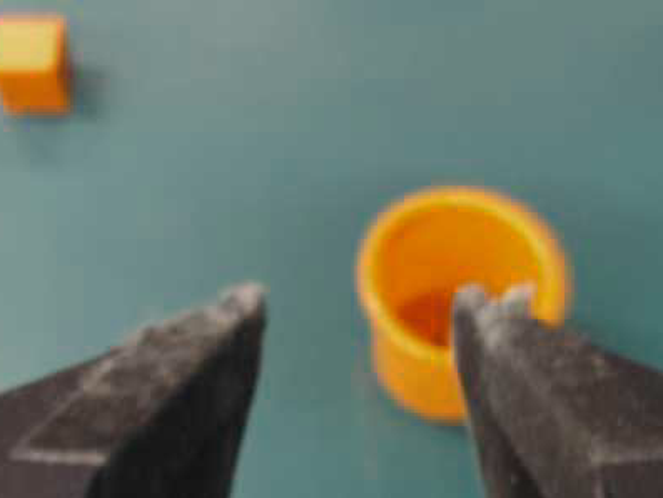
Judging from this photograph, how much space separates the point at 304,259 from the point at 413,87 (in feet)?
0.30

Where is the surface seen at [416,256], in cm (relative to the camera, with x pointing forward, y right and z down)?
(35.8, 2.8, 0.2)

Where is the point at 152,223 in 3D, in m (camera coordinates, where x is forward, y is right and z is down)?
(0.407, -0.066, -0.010)

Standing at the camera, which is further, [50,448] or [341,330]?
[341,330]

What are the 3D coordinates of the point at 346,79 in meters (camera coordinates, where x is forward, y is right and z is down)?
(0.444, 0.006, -0.069)

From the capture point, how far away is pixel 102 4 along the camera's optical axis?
465mm

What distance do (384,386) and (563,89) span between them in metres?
0.15

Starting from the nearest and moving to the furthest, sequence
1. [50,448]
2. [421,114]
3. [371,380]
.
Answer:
[50,448] < [371,380] < [421,114]

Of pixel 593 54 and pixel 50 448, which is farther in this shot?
pixel 593 54

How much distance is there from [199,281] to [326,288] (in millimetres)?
46

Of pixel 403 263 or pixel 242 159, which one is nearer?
pixel 403 263

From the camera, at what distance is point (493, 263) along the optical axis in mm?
355

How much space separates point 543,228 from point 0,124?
0.702ft

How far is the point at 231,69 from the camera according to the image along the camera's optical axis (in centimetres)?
44.6

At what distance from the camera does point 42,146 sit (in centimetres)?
42.5

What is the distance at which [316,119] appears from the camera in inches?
17.05

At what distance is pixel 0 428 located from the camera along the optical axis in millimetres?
101

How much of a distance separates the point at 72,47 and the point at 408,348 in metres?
0.22

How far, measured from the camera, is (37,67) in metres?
0.41

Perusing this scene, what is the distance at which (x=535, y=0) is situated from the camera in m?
0.47

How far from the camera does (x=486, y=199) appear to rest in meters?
0.34

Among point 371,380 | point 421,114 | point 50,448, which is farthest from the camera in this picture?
point 421,114

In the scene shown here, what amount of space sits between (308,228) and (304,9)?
11.0cm
